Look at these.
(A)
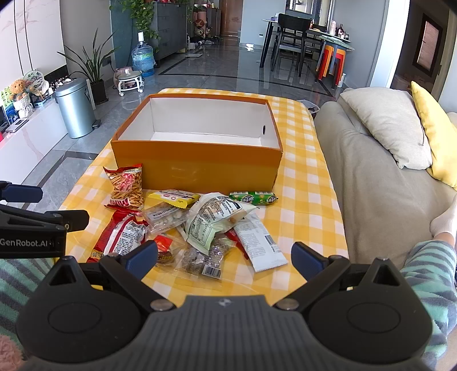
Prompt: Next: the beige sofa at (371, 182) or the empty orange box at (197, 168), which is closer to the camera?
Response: Should be the empty orange box.

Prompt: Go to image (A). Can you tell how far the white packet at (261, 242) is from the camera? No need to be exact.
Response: I'd say 0.31 metres.

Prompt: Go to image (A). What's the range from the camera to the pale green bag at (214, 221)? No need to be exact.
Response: About 0.29 metres from the camera.

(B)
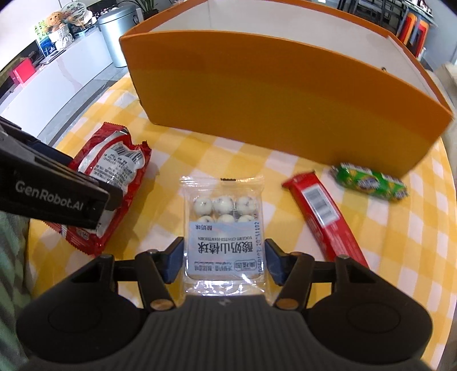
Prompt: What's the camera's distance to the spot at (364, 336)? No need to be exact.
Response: 0.04 metres or so.

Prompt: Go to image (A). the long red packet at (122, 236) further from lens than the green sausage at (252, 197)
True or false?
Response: False.

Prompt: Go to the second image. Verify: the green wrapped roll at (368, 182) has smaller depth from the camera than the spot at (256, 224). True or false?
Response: False.

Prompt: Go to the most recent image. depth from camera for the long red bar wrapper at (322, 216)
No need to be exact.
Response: 0.15 metres or so.

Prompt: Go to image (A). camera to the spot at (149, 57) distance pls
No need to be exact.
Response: Estimated at 1.96 metres.

